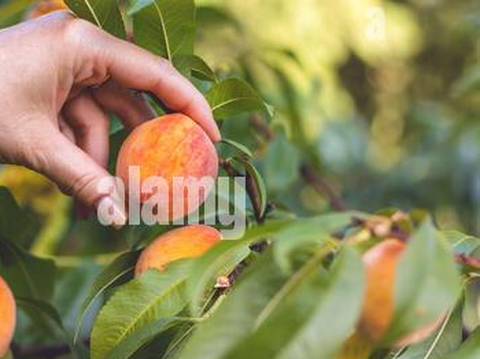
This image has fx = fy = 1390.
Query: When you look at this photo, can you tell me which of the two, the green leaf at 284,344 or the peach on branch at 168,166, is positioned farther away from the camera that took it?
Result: the peach on branch
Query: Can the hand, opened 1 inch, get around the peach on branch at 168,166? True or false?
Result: False
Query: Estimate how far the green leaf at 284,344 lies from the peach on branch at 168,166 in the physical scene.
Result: It's about 8.4 inches.
